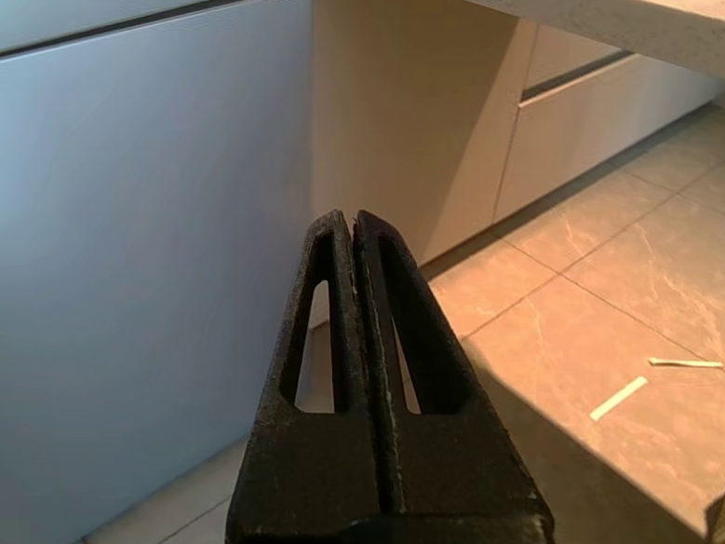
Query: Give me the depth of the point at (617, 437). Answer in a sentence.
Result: The point at (617, 437) sits about 4.0 feet away.
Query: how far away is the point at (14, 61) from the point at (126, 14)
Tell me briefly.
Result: Roughly 0.4 feet in a straight line.
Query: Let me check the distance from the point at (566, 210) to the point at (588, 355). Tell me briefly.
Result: 1.8 feet
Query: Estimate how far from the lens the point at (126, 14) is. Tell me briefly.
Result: 1.9 feet from the camera.
